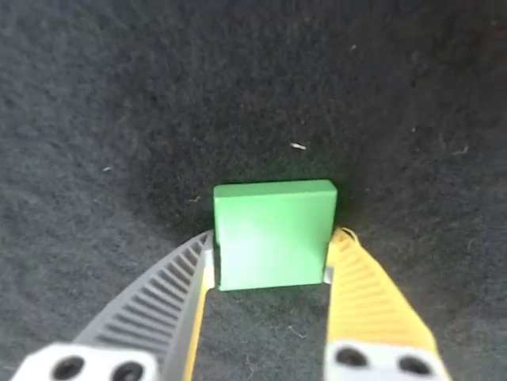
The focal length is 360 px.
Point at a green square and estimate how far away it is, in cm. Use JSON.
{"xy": [273, 226], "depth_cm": 10.3}
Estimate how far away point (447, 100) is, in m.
0.10
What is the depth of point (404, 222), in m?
0.12
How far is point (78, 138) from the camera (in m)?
0.10
